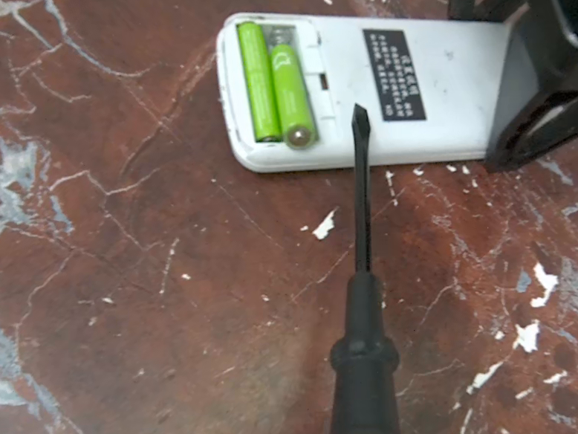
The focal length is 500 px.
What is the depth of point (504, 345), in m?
0.182
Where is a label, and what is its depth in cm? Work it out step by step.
Pixel: (394, 75)
Opposite edges: (384, 30), (405, 120)
Size in the image = sqrt((405 - 384)**2 + (120 - 30)**2) = 92 px
True size ~ 3.5 cm
Depth = focal length * true size / size in the image = 500 * 3.5 / 92 = 19.0 cm
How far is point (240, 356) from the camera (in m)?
0.158
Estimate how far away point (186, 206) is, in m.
0.169
